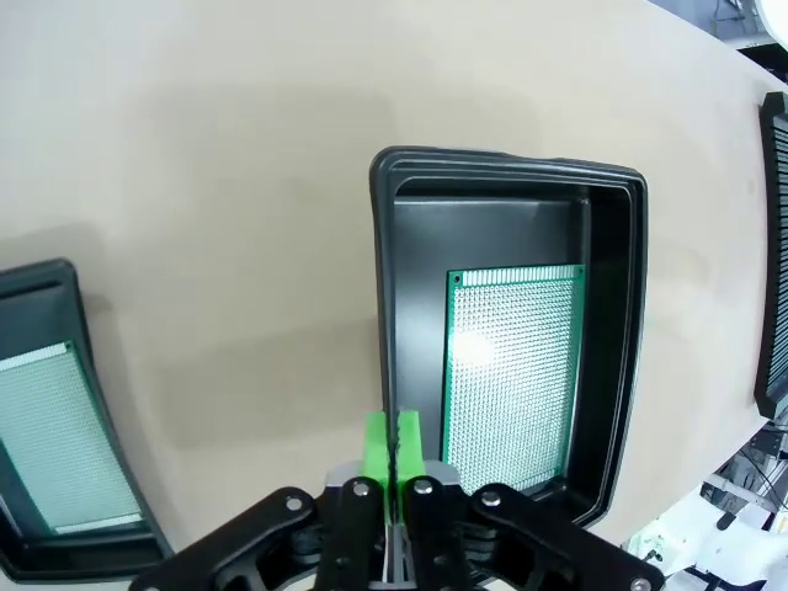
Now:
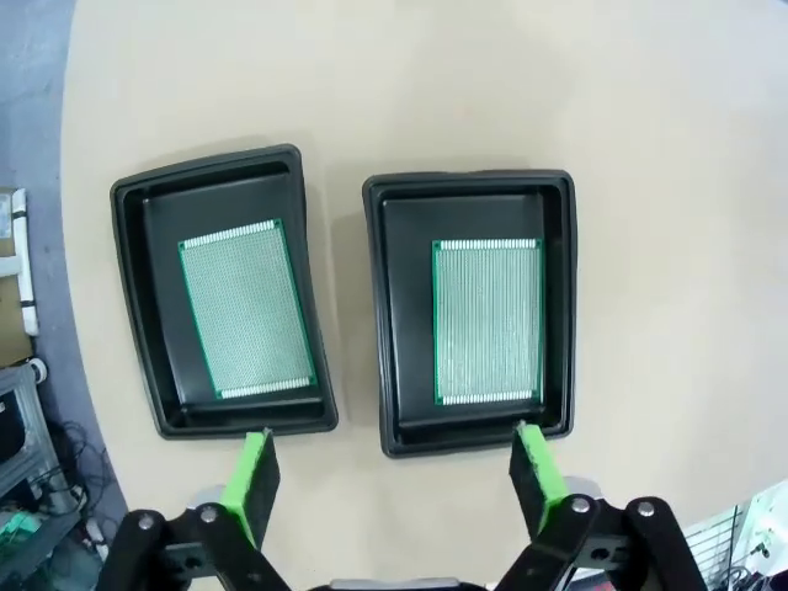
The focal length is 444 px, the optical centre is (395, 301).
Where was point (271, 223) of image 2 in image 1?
[63, 346]
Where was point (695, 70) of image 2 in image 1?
[578, 102]
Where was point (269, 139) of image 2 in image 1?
[48, 237]
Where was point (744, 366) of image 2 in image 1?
hidden
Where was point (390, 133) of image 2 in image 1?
[191, 219]
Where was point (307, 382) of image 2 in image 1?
[137, 518]
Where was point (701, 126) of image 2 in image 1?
hidden
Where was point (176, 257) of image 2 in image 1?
out of view
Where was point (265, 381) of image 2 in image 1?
[97, 516]
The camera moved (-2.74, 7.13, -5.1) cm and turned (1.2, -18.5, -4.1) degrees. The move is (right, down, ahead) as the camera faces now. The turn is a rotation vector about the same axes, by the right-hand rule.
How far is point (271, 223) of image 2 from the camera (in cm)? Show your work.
Match in image 1: (63, 346)
Lens distortion: too large to triangulate
Estimated depth ≈ 28.9 cm
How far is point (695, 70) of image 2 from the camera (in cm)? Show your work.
Match in image 1: (578, 102)
Lens distortion: too large to triangulate
Estimated depth ≈ 28.9 cm
